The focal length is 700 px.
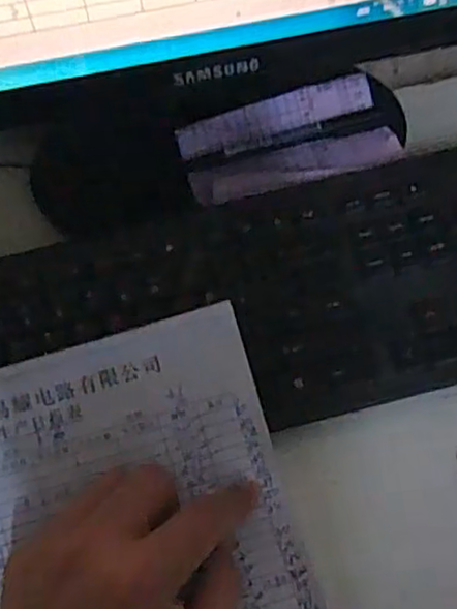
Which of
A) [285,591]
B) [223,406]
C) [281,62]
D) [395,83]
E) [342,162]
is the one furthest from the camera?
[395,83]

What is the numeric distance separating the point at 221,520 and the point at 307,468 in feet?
0.217

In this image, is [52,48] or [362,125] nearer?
[52,48]

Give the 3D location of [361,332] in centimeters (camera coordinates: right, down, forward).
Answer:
(7.0, 1.5, 37.1)

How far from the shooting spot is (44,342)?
36.9 cm

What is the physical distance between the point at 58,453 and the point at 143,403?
48 millimetres

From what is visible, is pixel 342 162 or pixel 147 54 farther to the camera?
pixel 342 162

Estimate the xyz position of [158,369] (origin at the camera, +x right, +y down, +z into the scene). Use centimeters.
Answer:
(-3.5, 3.3, 35.1)

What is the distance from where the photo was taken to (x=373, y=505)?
0.343 m

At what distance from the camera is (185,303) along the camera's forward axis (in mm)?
379

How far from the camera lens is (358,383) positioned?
14.15 inches

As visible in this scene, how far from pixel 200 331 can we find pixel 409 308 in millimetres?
114

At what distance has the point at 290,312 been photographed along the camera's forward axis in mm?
378

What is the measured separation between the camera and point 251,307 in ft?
1.247

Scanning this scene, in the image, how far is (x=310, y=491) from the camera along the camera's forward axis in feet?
1.131

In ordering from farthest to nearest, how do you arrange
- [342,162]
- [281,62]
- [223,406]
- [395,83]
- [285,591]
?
[395,83], [281,62], [342,162], [223,406], [285,591]

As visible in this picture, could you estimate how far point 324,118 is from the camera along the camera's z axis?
46.3 cm

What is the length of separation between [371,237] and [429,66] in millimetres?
261

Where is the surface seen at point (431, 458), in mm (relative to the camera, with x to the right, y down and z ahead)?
(104, 80, 354)

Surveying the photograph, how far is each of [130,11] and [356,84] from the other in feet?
0.555

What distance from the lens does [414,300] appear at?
1.239 ft

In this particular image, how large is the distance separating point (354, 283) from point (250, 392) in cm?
8.5
